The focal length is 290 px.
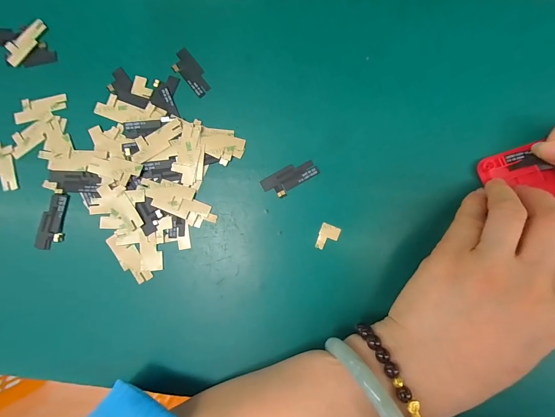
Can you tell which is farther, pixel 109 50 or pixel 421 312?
pixel 109 50

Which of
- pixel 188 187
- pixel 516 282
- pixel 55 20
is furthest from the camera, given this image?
pixel 55 20

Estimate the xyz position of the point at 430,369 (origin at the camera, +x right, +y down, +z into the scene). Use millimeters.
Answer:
(75, 78, 141)

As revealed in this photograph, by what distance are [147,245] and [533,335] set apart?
0.23 meters

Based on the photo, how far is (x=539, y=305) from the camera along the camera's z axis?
133 mm

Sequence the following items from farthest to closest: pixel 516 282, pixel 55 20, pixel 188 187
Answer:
pixel 55 20
pixel 188 187
pixel 516 282

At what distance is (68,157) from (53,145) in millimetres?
16

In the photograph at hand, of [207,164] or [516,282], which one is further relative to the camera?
[207,164]

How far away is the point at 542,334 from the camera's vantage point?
132 mm

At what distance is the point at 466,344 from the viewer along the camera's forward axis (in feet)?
0.46

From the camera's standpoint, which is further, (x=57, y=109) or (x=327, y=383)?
(x=57, y=109)

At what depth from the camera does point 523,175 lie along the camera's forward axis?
7.38 inches

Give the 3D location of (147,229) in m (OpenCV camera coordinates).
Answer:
(-0.092, 0.014, 0.207)

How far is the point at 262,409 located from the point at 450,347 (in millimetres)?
99

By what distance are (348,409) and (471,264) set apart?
95mm

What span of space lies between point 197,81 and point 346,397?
0.23m

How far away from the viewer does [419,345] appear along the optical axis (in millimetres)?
145

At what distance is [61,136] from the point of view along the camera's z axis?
222 millimetres

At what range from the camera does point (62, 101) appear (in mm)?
224

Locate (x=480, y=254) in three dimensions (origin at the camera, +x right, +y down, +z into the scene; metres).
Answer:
(0.105, 0.024, 0.146)

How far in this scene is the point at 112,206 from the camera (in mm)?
210

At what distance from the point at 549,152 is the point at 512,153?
0.061 ft

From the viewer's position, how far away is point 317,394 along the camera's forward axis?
146 millimetres
